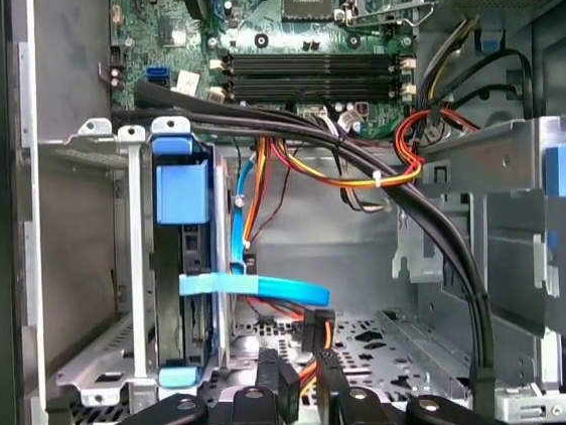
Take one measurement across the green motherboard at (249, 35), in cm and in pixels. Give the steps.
Real size ≈ 24.2 cm
Edge pixels: (111, 35), (411, 35)
Apparent size = 411 - 111 = 300 px
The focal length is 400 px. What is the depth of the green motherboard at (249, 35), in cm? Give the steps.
Depth = focal length × real size / apparent size = 400 × 24.2 / 300 = 32.3 cm
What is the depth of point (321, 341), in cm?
19.6
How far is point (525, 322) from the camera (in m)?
0.198
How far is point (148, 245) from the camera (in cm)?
18.8
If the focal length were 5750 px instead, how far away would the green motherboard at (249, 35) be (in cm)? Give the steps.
Depth = focal length × real size / apparent size = 5750 × 24.2 / 300 = 463.8 cm
